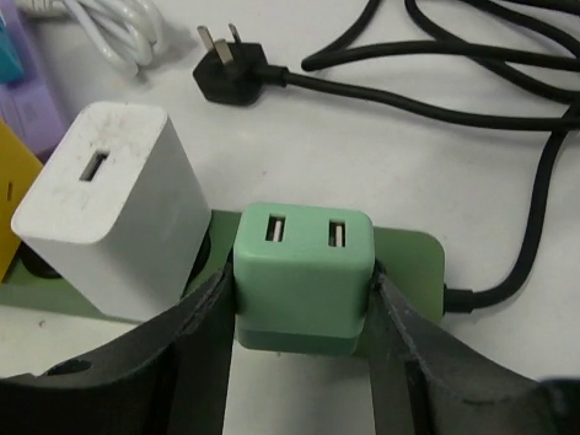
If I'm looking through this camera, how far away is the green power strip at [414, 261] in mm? 183
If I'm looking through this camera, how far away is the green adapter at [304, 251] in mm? 131
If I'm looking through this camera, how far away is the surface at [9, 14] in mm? 303
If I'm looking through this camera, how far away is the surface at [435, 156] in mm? 245
